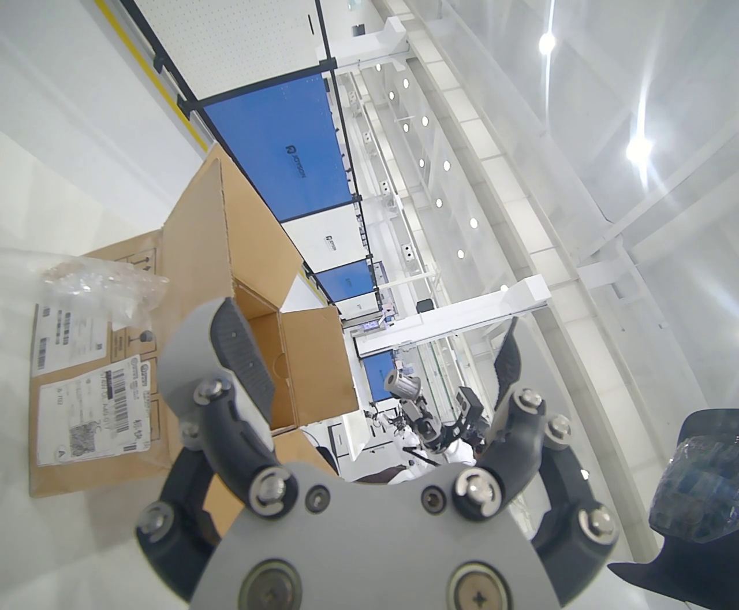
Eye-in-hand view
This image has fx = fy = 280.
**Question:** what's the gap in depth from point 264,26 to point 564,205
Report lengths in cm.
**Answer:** 297 cm

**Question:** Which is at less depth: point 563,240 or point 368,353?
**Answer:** point 563,240

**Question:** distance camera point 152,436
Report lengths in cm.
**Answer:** 22 cm

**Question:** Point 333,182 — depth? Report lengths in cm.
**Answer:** 288 cm

